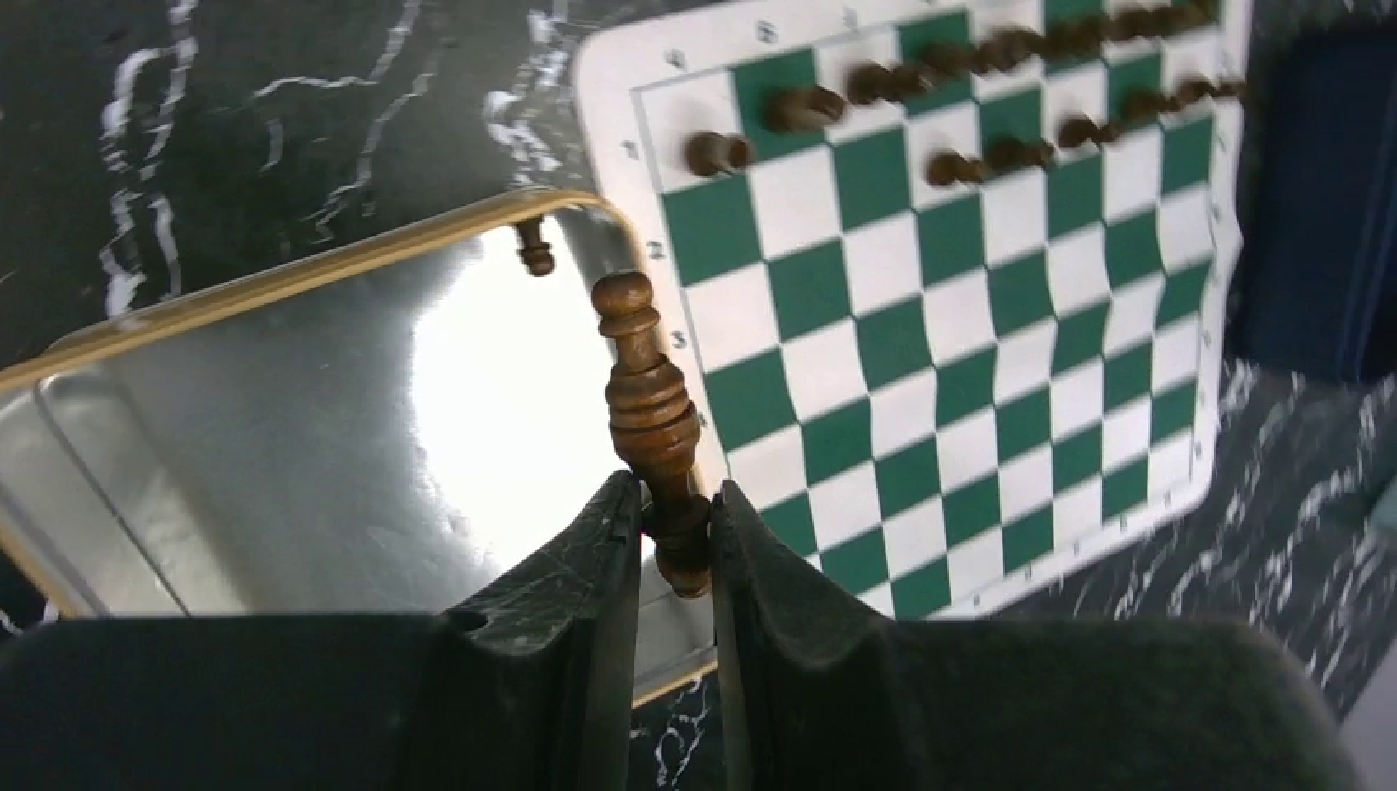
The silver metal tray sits 258 millimeters from the camera.
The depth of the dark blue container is 371 millimeters.
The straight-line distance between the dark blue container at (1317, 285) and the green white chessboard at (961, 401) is 207 millimeters.
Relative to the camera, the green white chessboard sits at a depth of 351 millimeters.
